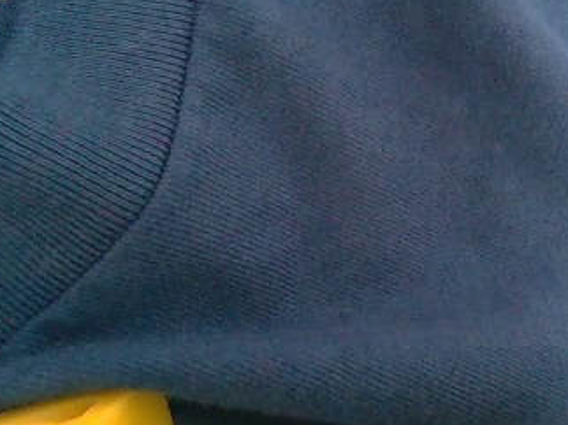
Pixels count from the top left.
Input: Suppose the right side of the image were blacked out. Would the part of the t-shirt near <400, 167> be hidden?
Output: yes
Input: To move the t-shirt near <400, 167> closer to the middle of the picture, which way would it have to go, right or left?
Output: left
